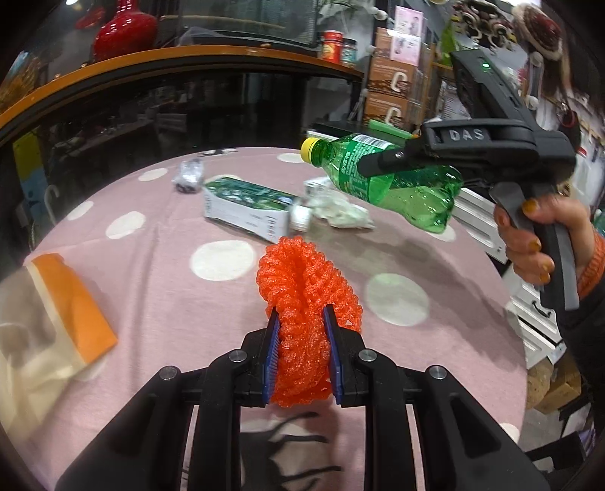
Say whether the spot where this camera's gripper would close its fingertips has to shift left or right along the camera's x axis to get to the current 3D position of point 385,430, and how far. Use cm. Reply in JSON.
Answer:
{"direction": "right", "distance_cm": 2.1}

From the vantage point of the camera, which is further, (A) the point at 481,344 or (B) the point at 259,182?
(B) the point at 259,182

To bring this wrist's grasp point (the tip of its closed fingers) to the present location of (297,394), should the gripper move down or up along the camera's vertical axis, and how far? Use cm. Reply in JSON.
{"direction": "down", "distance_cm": 3.2}

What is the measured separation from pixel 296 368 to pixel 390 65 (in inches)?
40.10

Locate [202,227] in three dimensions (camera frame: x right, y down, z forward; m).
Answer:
(-0.129, -0.033, 0.275)

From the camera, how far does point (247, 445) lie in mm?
107

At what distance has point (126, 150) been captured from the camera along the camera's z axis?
0.82m

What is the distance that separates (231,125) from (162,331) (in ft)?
4.43

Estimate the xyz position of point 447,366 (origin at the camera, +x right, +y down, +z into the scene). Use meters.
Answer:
(0.126, 0.099, 0.157)

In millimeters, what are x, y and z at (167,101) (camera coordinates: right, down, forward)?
(-1047, -1179, 1272)

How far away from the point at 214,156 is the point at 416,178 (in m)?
0.48

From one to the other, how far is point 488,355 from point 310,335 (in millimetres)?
204

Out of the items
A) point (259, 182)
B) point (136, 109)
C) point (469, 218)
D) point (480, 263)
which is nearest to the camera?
point (480, 263)

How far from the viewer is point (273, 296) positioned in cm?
11.6

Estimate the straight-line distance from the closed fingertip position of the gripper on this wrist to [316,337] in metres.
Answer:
0.03

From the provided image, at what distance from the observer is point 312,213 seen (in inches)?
12.12

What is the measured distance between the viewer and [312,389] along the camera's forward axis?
0.10m

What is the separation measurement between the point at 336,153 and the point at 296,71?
110.1cm

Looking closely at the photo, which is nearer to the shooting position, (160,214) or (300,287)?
(300,287)

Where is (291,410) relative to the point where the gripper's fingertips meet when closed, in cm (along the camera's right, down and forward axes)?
(-0.8, 7.1, 0.0)

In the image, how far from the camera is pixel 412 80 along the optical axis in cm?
62.7

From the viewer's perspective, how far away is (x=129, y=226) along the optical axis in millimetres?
265

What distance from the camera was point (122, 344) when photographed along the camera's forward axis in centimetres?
14.2

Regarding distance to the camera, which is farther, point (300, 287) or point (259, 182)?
point (259, 182)

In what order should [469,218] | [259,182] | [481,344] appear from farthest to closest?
[469,218] > [259,182] > [481,344]

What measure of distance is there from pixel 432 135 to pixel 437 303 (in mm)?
175

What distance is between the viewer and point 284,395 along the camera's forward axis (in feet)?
0.30
